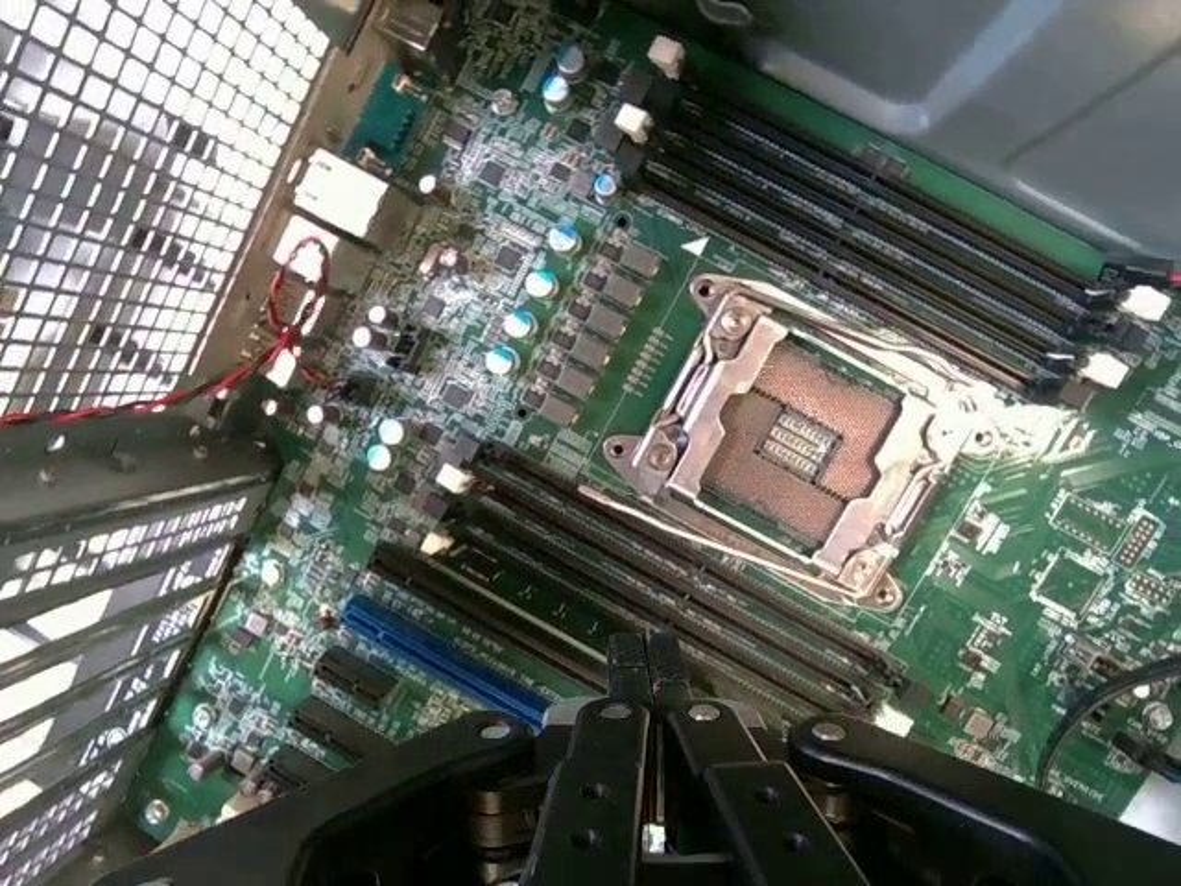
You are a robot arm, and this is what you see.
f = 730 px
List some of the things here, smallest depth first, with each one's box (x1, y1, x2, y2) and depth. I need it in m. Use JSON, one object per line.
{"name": "black cable", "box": [1037, 655, 1181, 790], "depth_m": 0.189}
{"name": "green computer motherboard", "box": [127, 0, 1181, 838], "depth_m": 0.228}

